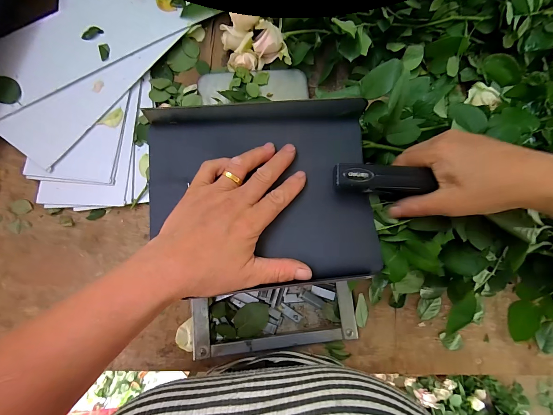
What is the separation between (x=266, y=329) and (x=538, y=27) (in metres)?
0.624

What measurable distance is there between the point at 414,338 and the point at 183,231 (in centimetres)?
36.4

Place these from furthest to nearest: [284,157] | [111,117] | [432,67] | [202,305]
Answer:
[432,67] → [111,117] → [202,305] → [284,157]

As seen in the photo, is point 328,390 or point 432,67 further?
point 432,67

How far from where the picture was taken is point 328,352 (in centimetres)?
37.3

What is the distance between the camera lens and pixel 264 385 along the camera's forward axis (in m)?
0.184

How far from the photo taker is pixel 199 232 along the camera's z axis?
212mm

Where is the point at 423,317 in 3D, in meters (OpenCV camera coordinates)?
(0.216, 0.161, 0.396)

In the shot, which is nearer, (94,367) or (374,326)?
(94,367)

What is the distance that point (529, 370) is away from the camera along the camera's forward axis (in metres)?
0.391

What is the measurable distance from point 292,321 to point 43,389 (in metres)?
0.276

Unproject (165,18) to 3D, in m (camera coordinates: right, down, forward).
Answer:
(-0.180, -0.307, 0.437)

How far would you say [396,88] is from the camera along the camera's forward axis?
0.249 metres

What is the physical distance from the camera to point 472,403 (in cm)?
109.3

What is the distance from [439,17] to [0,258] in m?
0.741

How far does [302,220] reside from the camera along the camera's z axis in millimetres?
253

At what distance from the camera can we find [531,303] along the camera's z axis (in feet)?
1.089

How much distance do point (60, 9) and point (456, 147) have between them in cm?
59.1

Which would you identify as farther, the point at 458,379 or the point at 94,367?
the point at 458,379

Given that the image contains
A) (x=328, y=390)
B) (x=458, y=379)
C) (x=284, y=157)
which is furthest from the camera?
(x=458, y=379)

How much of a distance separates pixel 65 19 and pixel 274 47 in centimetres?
32.9

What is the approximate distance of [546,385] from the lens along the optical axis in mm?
1188

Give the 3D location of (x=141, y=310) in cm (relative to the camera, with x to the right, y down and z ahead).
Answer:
(-9.3, 7.1, 18.7)
